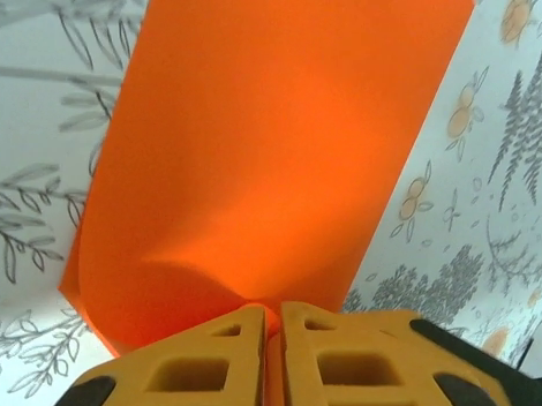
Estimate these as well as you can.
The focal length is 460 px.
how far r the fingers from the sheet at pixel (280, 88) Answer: The gap between the jaw tips and the sheet at pixel (280, 88) is about 54 millimetres.
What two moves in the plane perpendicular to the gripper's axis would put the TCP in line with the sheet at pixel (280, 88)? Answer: The alignment correction needed for the sheet at pixel (280, 88) in the gripper's frame is 2 millimetres to the right and 39 millimetres up.
